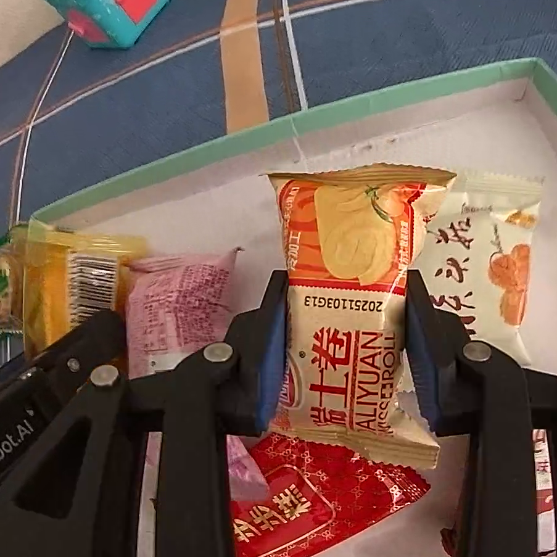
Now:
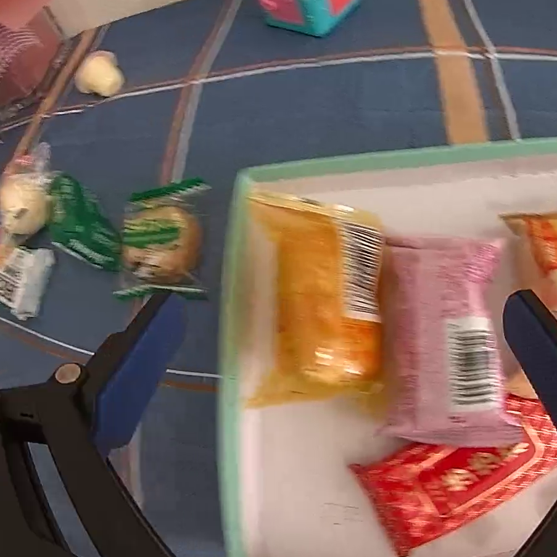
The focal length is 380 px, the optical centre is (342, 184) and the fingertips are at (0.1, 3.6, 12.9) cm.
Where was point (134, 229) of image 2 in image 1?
out of view
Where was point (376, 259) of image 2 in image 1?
[109, 291]
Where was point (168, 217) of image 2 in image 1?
[0, 267]
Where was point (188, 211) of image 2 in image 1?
[13, 258]
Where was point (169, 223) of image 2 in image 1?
[1, 272]
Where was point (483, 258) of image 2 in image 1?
[192, 281]
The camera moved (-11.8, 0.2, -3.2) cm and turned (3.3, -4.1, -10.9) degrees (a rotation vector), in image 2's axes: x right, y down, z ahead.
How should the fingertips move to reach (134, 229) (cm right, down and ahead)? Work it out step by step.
Same point in image 1: out of view, so can't triangulate
Estimated depth ~ 21.7 cm
Right of the camera ~ -13.4 cm
Down from the camera ~ 2.9 cm
Offset = (right, down, depth) - fingertips = (-13.4, 2.9, 21.7) - (0.1, 3.6, 12.9) = (-13.5, -0.7, 8.8) cm
If I closed now, would that point be between the fingertips? no
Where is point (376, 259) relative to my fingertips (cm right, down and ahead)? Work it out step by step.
Same point in image 1: (109, 291)
Lens distortion: too large to triangulate
Estimated depth ~ 17.5 cm
Right of the camera = (x - centre x) * depth / focal length = (376 - 342) * 17.5 / 380 = 1.6 cm
Down from the camera = (y - centre y) * depth / focal length = (259 - 184) * 17.5 / 380 = 3.5 cm
Offset = (right, down, depth) - fingertips = (1.6, 3.5, 17.5) - (0.1, 3.6, 12.9) = (1.5, -0.1, 4.6) cm
If I closed now, would that point be between the fingertips? no
